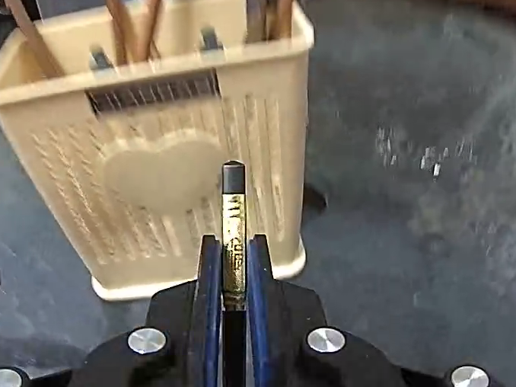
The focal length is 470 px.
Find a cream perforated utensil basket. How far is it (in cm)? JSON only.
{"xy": [126, 149], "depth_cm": 20.0}
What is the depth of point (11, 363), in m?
0.239
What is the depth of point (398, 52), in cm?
47.4
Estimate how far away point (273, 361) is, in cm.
7.6
